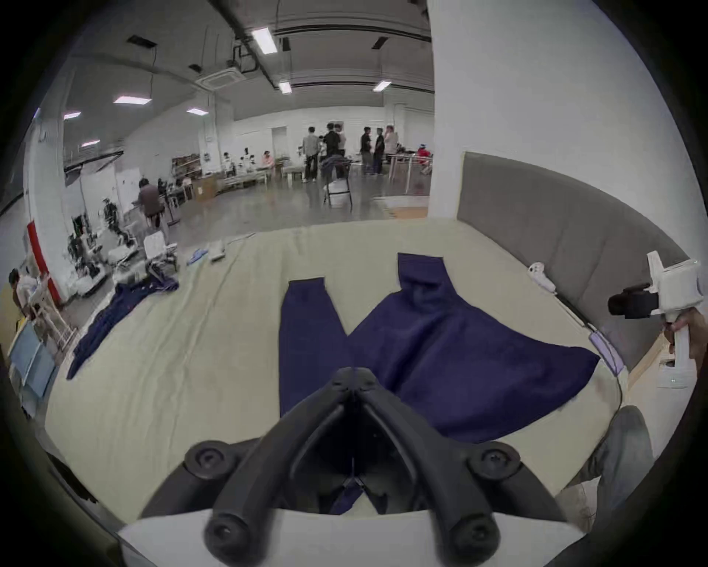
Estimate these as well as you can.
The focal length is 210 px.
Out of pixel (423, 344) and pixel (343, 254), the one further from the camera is pixel (343, 254).
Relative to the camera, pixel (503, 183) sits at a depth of 66 cm.
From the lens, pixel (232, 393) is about 31 cm away.
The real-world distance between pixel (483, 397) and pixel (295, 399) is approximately 32 cm.
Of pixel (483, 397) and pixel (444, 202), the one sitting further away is pixel (444, 202).
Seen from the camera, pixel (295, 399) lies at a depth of 31 cm.
